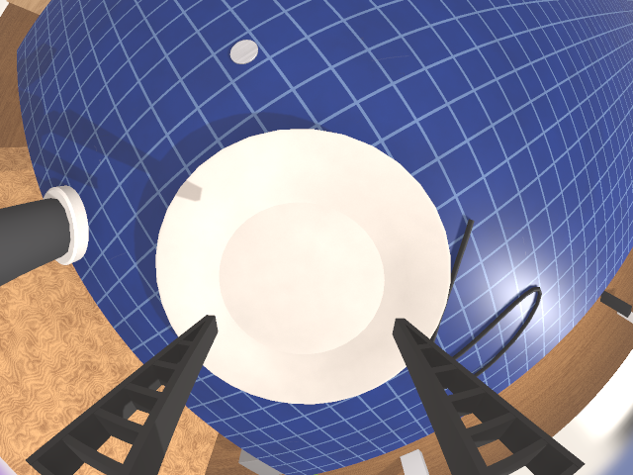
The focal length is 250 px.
**Question:** Any idea how far the plate at <303, 263> is from the coin at <243, 51>?
**Answer:** Roughly 18.2 cm

**Question:** whats closer to the camera the plate at <303, 263> or the point at <70, 361>
**Answer:** The plate at <303, 263>

**Question:** Looking at this photo, what's the depth of the coin at <243, 51>?
**Answer:** Roughly 16.2 cm

**Question:** What's the camera's distance to the point at <471, 218>?
**Answer:** Roughly 19.7 cm

**Question:** Estimate the real-world distance between the point at <219, 146> and the point at <269, 192>.
**Answer:** Roughly 5.7 cm

**Question:** 30 cm — is the point at <219, 146> closer than that to the camera? (Y/N)
**Answer:** Y

**Question:** Estimate depth: the point at <590, 303>.
**Answer:** Roughly 22.7 cm

